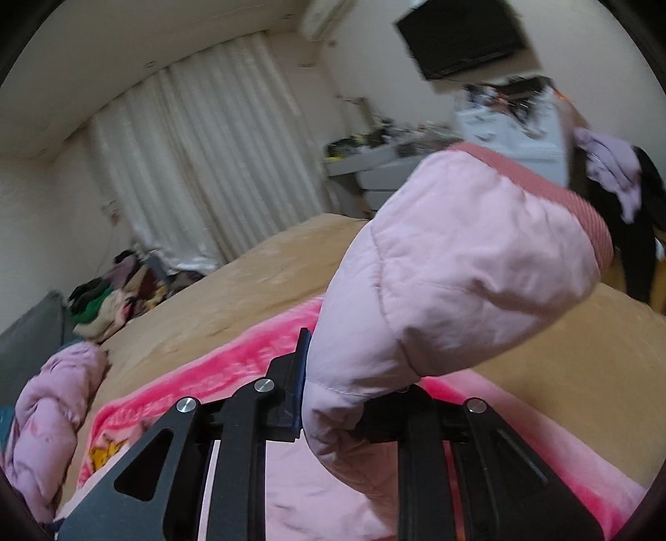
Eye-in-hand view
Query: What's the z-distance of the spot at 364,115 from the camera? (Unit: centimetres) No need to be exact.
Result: Close to 236 cm.
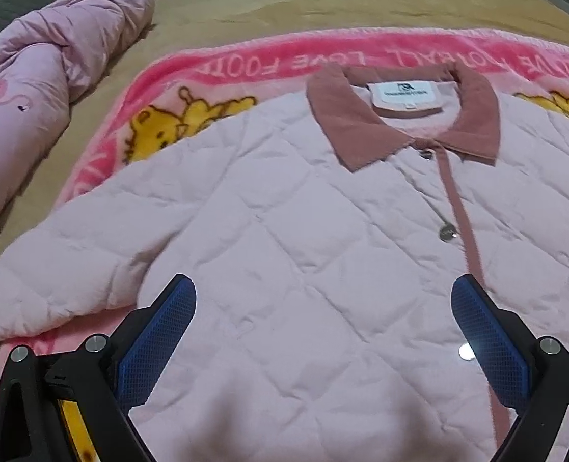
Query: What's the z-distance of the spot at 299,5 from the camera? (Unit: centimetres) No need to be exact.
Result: Close to 69 cm.
